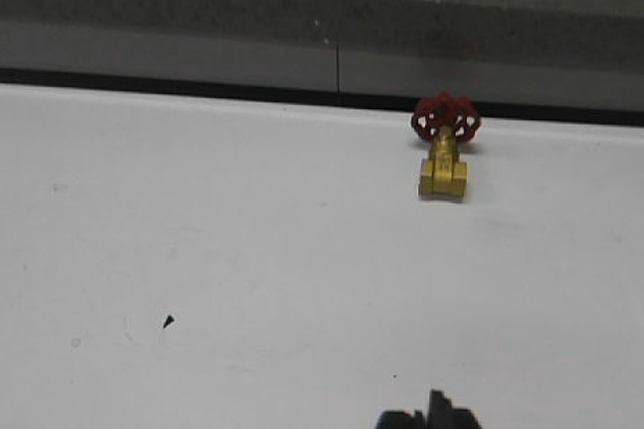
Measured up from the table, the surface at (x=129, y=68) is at 2.1 cm.
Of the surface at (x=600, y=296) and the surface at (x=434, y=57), the surface at (x=434, y=57) is higher.
